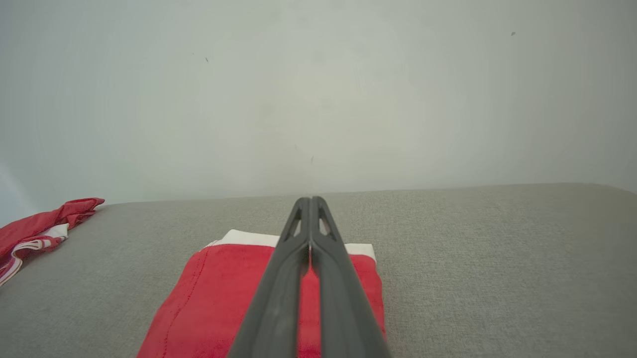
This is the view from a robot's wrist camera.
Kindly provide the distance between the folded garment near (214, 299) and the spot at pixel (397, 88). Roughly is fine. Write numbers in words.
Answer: nineteen inches
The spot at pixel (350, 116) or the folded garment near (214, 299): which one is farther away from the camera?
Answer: the spot at pixel (350, 116)
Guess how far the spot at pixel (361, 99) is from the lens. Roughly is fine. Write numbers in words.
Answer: twenty inches
